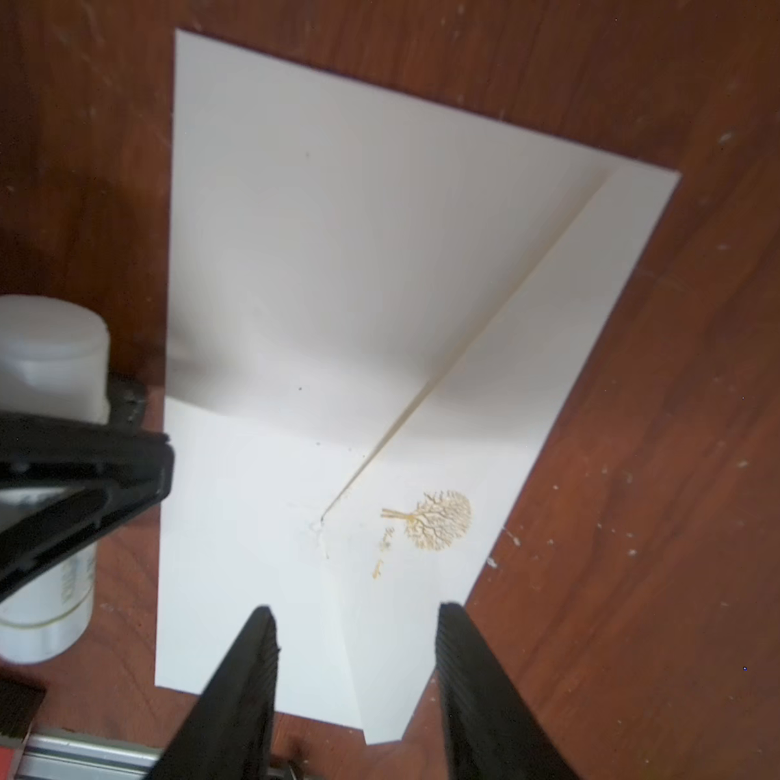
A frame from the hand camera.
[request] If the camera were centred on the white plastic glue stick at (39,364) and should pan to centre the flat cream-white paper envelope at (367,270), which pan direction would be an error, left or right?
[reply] left
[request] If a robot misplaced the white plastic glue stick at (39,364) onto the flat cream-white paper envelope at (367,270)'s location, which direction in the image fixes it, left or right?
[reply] left
